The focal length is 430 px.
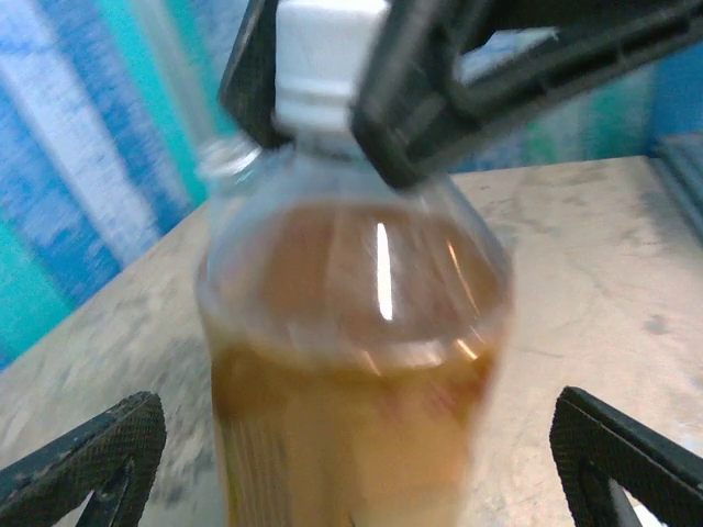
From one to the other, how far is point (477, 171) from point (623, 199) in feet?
0.680

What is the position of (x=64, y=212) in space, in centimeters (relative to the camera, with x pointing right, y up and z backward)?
(-39.1, 7.0, -57.4)

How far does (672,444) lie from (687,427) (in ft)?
0.822

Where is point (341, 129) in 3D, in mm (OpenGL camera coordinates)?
(-2, 23, -74)

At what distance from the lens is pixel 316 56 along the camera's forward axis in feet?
0.231

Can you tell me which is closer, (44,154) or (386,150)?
(386,150)

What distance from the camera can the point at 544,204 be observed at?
51.1 centimetres

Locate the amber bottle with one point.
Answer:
[352,361]

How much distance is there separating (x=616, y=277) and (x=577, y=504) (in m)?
0.352

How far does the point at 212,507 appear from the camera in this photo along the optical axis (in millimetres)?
283

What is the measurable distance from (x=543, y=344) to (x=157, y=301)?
1.444ft

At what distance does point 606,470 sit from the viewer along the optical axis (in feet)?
0.244

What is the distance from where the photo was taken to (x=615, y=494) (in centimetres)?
7.8

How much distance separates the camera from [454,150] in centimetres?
6.1

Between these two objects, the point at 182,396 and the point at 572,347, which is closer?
the point at 572,347

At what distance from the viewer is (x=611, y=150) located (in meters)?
0.623

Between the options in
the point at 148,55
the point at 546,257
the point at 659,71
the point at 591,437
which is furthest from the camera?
the point at 148,55

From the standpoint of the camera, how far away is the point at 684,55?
538mm
